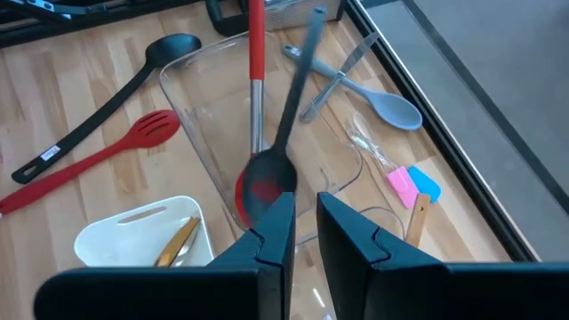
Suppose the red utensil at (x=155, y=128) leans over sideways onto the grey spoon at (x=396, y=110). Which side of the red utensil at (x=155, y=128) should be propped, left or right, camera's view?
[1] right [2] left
1
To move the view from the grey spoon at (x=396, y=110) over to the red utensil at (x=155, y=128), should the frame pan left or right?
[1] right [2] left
2
